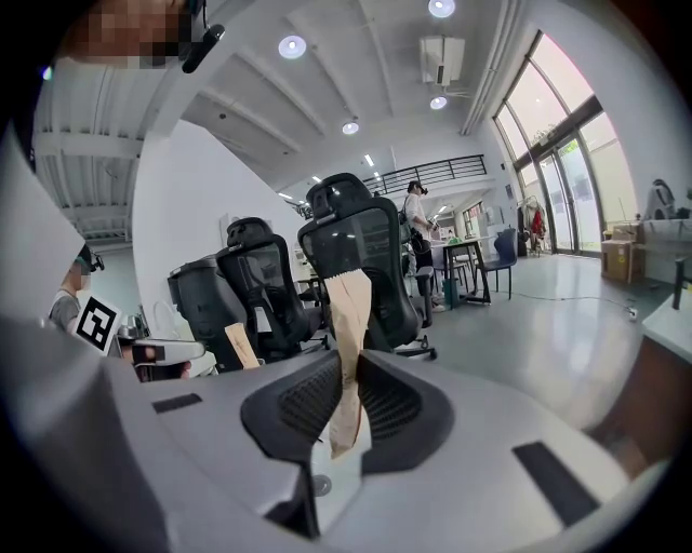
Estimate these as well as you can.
(1) Please tell me the depth of the surface at (399, 145) as seen from the camera. Give it in m. Reply in plain English.
Solution: Along the camera's viewing axis, the surface at (399, 145) is 4.84 m out.
(2) If you measured straight from the sleeve at pixel (348, 325) to the surface at (323, 301) with a ruler, what would you get? Give it in m. Reply in plain English.
Solution: A straight line from the sleeve at pixel (348, 325) to the surface at (323, 301) would be 1.06 m long.
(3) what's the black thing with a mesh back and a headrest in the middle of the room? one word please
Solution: chair
(4) What's the camera's distance to the sleeve at pixel (348, 325)? Give it in m. Reply in plain English.
Solution: The camera sees the sleeve at pixel (348, 325) at a depth of 0.10 m.
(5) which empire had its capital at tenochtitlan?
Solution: the aztec empire had its capital at tenochtitlan.
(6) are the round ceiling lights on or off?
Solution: the round ceiling lights are on.
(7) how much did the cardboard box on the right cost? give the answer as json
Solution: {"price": null, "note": "can't tell the price from the photo"}
